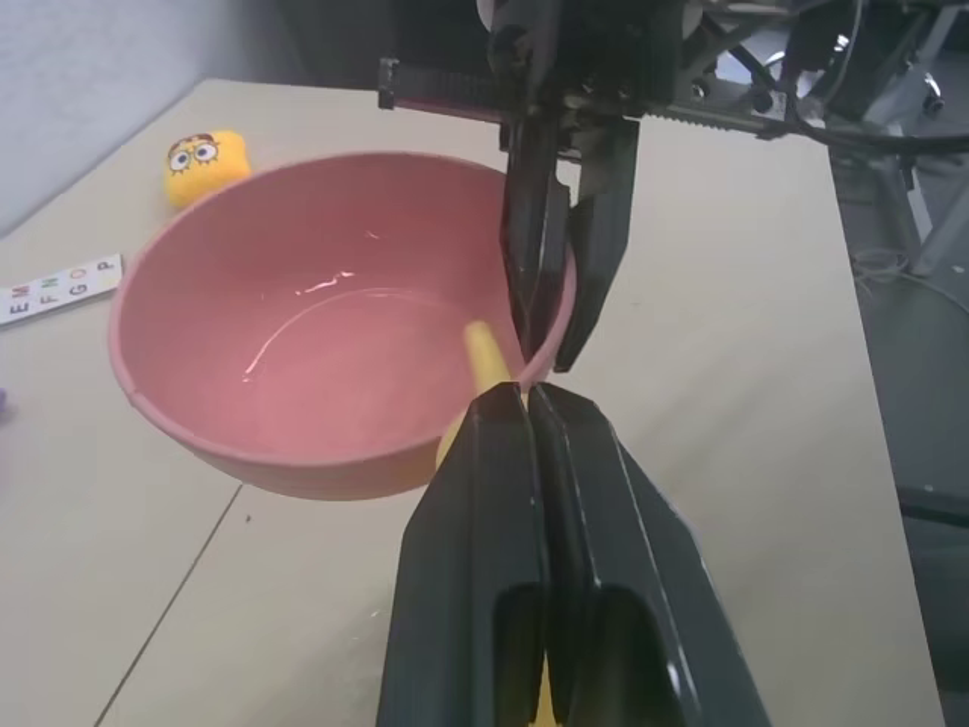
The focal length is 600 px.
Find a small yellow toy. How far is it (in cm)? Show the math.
Position in the image: (206, 161)
Edge pixels: (164, 183), (244, 143)
Apparent size = √((244 − 164)² + (183 − 143)²) = 89 px
True size ≈ 7.9 cm
Depth = focal length × true size / apparent size = 600 × 7.9 / 89 = 53.3 cm
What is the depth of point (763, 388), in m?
0.385
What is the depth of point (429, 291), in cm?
21.1
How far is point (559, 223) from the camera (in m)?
0.156
